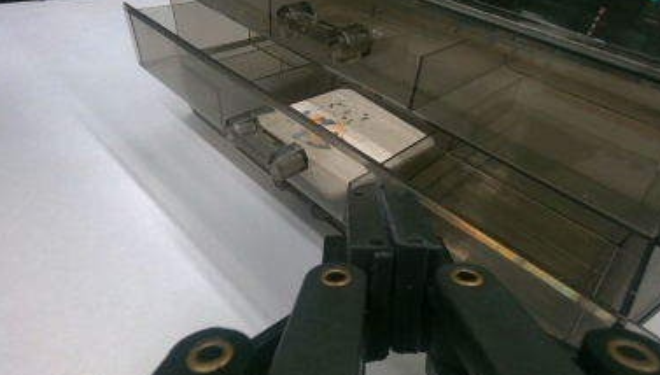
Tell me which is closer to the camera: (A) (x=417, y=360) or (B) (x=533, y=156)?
(B) (x=533, y=156)

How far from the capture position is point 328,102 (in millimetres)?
172

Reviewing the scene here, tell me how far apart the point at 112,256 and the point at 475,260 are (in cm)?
13.9

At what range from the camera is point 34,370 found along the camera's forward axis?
0.12 m

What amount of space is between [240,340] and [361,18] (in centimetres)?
10.1

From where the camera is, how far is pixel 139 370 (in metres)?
0.12

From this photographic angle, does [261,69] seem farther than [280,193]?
Yes

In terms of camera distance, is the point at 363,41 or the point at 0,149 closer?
the point at 363,41

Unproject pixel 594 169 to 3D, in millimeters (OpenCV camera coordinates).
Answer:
(61, -4, 86)

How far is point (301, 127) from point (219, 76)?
4.3 centimetres

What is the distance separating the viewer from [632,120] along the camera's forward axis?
0.254 feet

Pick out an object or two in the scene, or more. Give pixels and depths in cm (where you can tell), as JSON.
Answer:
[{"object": "small white card", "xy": [352, 127], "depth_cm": 15.5}, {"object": "clear handle", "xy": [268, 146]}]

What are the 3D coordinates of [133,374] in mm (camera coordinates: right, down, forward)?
(-62, 59, 120)

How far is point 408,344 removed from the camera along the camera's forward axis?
74mm

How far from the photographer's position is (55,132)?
0.21m

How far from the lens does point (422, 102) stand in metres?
0.11

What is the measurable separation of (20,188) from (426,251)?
0.639 feet

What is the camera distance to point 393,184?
0.09 metres
